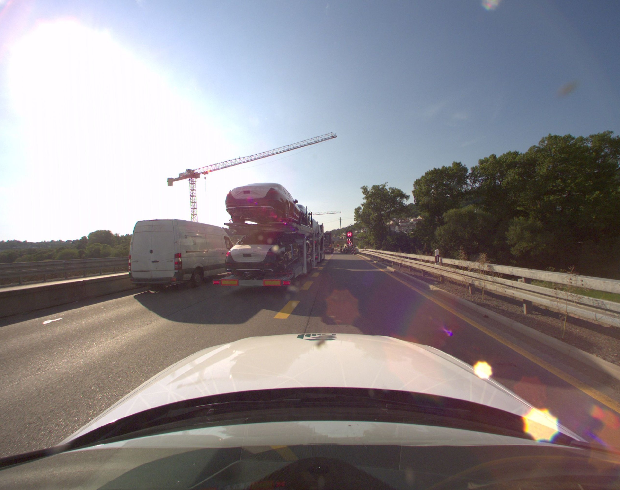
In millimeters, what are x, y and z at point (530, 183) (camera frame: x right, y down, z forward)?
(50787, -14039, 53436)

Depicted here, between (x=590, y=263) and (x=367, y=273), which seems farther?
(x=590, y=263)

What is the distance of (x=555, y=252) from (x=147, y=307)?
68.9 metres

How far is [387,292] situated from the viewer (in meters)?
7.22

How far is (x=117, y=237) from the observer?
7.94m

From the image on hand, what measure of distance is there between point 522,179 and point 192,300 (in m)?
71.5

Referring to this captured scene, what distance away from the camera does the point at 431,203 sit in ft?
223

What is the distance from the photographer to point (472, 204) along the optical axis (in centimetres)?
5558

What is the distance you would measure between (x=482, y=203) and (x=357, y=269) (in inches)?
2597

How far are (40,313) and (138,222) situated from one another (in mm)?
3255

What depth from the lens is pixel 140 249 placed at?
25.6ft

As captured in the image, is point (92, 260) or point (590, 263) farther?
point (590, 263)

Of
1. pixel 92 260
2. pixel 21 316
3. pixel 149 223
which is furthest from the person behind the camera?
pixel 92 260

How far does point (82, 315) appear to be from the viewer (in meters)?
5.62

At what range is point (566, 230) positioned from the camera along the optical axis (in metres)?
50.3

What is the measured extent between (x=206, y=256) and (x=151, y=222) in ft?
8.32

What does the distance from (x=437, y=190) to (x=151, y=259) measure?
7401 centimetres

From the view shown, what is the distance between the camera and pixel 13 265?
1246 centimetres

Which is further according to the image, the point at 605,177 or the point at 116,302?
the point at 605,177

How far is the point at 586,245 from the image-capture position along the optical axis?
155 ft

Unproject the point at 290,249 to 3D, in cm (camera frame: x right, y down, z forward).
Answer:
(-76, 16, 909)

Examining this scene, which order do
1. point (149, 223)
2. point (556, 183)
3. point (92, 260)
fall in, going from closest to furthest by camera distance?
point (149, 223) < point (92, 260) < point (556, 183)

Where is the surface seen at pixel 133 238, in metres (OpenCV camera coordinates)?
(-5.80, -0.22, 7.86)
